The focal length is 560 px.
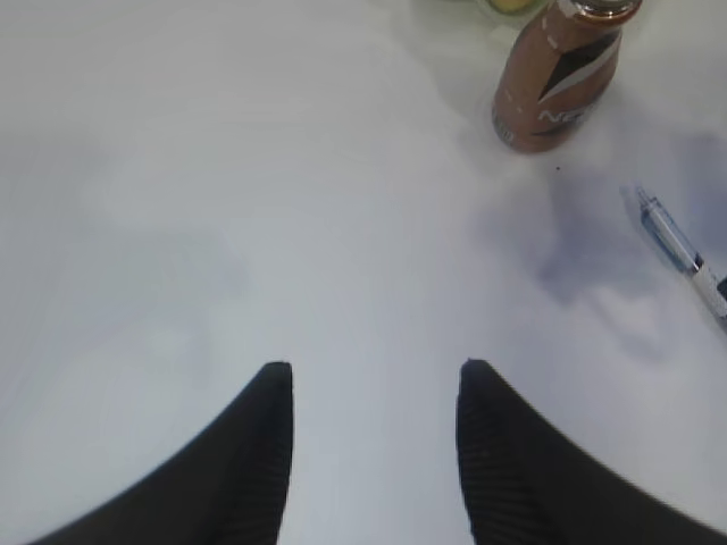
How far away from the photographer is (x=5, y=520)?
0.353 meters

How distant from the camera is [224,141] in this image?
395 millimetres

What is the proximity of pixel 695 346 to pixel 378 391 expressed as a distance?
0.642 feet

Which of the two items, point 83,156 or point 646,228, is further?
point 83,156

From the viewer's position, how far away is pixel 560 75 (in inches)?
11.30

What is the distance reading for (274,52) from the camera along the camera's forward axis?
1.336 feet

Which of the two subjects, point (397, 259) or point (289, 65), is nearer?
point (397, 259)

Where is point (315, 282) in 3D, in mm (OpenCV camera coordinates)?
(-33, 18, 369)

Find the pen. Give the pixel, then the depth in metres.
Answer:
[682, 250], 0.352 metres

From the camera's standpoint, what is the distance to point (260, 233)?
0.379m

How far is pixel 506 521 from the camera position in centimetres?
8.7

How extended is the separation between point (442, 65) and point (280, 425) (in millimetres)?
344

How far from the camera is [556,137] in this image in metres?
0.348

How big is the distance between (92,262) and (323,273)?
15.8 centimetres

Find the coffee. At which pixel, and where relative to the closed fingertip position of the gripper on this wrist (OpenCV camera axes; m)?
(557, 81), offset (0.097, -0.121, 0.170)

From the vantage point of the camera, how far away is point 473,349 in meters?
0.353

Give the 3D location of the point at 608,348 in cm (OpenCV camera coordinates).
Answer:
(15.1, 5.8, 34.8)

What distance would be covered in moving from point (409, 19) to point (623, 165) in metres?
0.180

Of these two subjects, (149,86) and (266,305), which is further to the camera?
(149,86)
